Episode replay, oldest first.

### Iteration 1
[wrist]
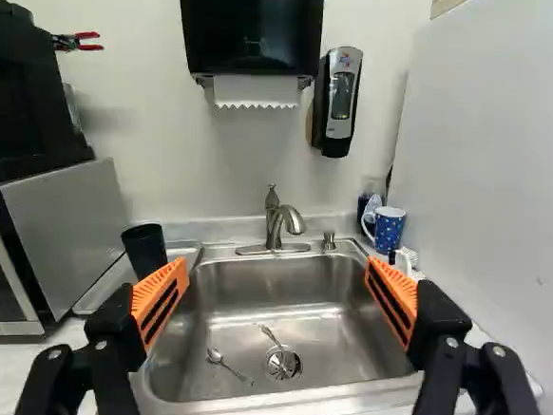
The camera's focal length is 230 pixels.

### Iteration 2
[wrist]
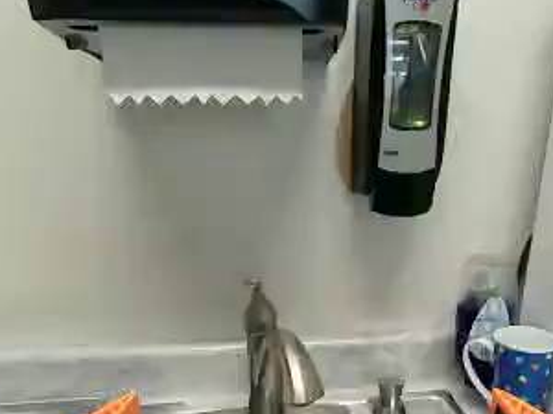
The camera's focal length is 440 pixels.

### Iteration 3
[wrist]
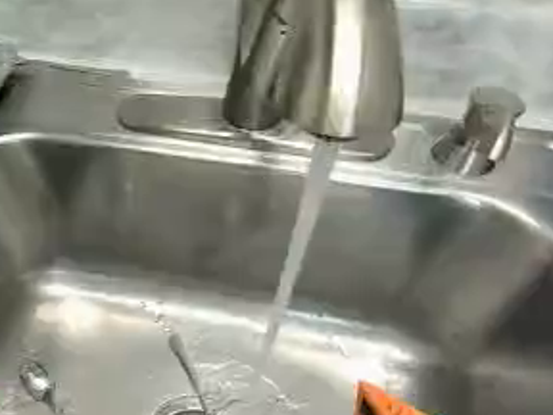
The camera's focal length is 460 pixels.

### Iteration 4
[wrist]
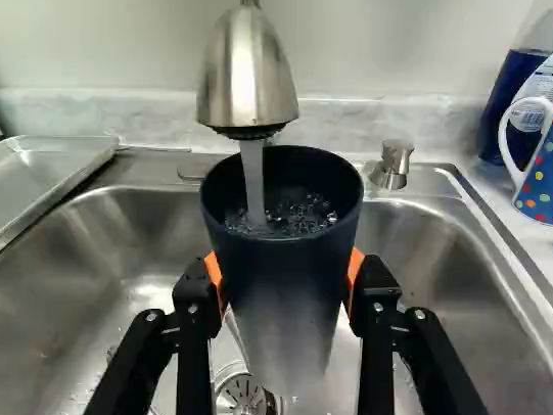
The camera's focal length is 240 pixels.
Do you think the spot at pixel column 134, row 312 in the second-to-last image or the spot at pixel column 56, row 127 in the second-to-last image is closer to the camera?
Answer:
spot at pixel column 56, row 127 in the second-to-last image
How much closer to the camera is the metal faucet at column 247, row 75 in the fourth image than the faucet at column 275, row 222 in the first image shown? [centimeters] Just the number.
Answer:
58.3
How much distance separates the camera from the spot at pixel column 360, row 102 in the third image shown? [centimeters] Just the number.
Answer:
19.7
